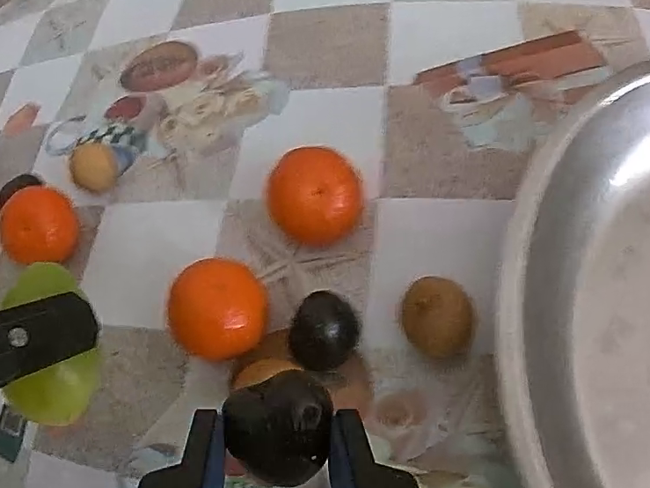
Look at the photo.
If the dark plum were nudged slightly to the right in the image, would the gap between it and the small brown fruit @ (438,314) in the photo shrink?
yes
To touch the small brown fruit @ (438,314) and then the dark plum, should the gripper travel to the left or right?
left
